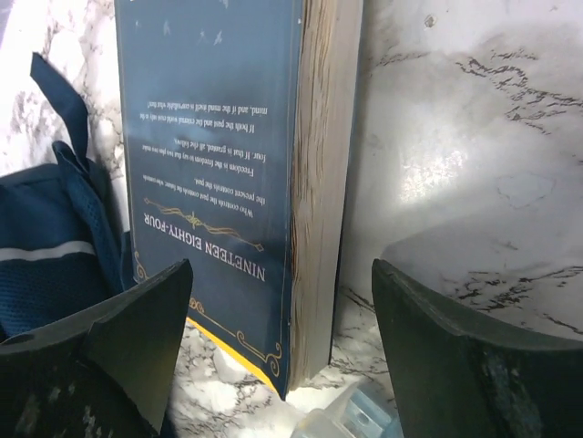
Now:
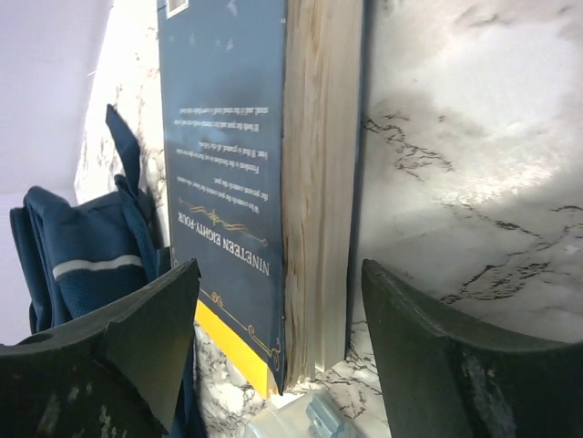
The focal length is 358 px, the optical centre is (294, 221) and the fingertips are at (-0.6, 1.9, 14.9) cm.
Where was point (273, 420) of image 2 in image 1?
[327, 423]
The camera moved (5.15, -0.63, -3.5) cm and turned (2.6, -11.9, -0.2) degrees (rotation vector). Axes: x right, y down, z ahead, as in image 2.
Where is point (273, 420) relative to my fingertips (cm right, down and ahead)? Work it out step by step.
Same point in image 1: (327, 423)
Lens distortion: small
Corrected for the turn = (327, 423) rotated by (-2.6, 11.9, 0.2) degrees = (406, 455)
Shift in x = 406 - 273 = 133 px
Pixels from centre = 406 - 294 = 112 px
Depth = (focal length * move right - pixels from centre * move ahead) / shift = (358 * 5.15 - 112 * (-3.5)) / 133 = (1843.7 - (-392)) / 133 = 2235.7 / 133 = 16.8 cm
Right of the camera = (x - centre x) * depth / focal length = (273 - 294) * 16.8 / 358 = -1.0 cm
Down from the camera = (y - centre y) * depth / focal length = (420 - 221) * 16.8 / 358 = 9.3 cm
Offset = (right, down, depth) - fingertips = (-1.0, 9.3, 16.8) - (-0.6, 1.9, 14.9) = (-0.4, 7.4, 1.9) cm
Between the fingers? no
